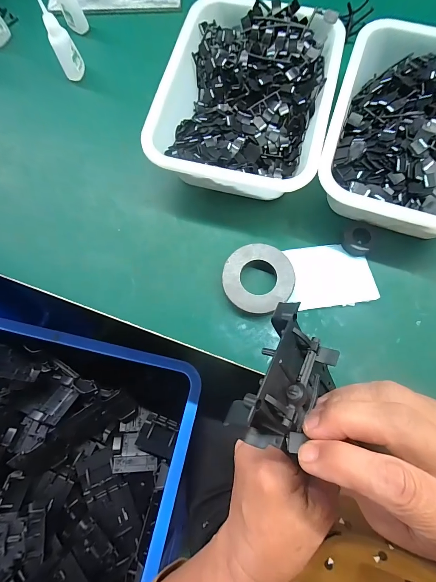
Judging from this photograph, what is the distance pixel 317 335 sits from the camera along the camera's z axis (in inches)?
11.74

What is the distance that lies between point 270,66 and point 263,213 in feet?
0.576

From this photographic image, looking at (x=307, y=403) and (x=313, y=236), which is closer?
(x=307, y=403)

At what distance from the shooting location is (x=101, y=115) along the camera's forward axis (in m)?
0.413

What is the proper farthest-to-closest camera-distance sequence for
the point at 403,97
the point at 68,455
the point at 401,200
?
the point at 68,455 → the point at 403,97 → the point at 401,200

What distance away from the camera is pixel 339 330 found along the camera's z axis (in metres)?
0.298

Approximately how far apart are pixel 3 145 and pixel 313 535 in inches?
20.99

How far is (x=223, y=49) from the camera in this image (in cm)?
35.1

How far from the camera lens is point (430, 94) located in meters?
0.304

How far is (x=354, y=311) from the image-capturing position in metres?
0.301

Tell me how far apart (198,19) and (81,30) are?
0.664 ft

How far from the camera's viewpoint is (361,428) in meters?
0.132

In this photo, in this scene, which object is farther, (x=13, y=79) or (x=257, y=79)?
(x=13, y=79)

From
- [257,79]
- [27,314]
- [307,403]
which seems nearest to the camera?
[307,403]

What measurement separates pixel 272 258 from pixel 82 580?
57.1 cm

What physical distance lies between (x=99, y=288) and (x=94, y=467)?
0.362m

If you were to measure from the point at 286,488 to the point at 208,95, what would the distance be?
1.375 feet

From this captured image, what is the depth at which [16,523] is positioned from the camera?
1.442 ft

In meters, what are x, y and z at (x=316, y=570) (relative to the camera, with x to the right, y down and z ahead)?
(0.094, 0.264, 0.256)

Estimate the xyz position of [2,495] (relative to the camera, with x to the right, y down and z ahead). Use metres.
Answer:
(-0.367, 0.351, 0.488)

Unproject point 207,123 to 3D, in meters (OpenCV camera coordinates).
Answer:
(-0.011, -0.196, 0.343)

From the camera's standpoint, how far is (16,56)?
447 millimetres

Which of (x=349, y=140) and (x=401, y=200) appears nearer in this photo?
(x=401, y=200)
